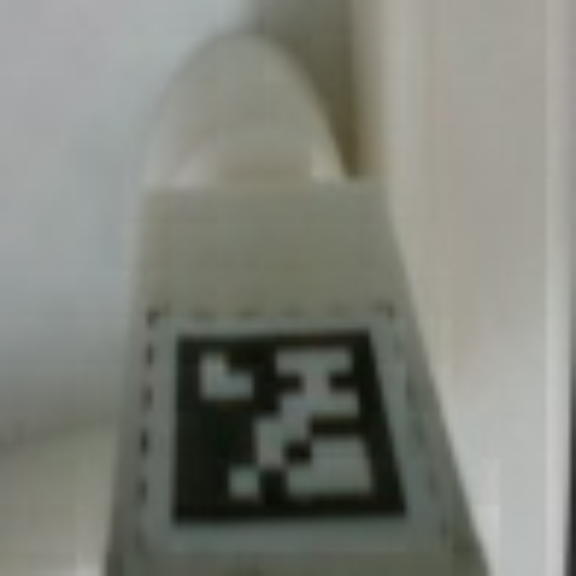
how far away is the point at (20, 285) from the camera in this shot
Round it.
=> about 6 in
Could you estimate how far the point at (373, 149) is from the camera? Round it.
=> about 5 in
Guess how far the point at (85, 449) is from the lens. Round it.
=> about 6 in
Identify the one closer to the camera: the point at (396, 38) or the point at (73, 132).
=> the point at (396, 38)
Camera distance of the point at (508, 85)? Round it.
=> about 5 in
